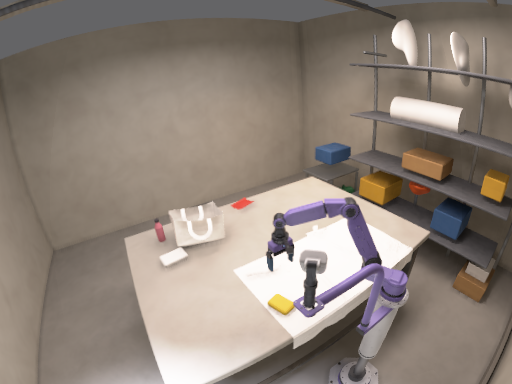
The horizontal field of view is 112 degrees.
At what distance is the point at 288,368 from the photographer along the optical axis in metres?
1.383

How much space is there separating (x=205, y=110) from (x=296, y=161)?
6.608ft

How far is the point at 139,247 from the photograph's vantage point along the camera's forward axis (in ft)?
5.879

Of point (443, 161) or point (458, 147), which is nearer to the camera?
point (443, 161)

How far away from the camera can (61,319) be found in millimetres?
1949

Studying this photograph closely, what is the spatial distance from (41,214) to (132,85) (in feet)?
7.214

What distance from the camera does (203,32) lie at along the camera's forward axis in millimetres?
3171

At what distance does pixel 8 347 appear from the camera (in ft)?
3.704

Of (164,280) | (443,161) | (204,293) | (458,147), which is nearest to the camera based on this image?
(204,293)

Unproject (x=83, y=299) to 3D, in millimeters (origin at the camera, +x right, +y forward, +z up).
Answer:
(-1859, 2240, -1158)

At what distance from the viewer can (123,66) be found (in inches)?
110.76

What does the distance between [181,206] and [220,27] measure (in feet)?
9.071

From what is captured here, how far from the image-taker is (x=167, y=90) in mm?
3239

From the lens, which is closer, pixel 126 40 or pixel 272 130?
pixel 126 40

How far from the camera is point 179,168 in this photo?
372.6cm

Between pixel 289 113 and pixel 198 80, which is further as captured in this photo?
pixel 289 113

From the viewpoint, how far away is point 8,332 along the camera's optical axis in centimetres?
122.7

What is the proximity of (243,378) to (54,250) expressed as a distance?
129.58 inches

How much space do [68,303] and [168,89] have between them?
2.941m

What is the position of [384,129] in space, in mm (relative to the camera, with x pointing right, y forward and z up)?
(1725, 3169, 839)

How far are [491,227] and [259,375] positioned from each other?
2.847 metres

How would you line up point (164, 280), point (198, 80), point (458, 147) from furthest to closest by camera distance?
point (198, 80), point (458, 147), point (164, 280)

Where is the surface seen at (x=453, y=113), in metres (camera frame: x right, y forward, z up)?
(1.733, 1.777, 0.689)
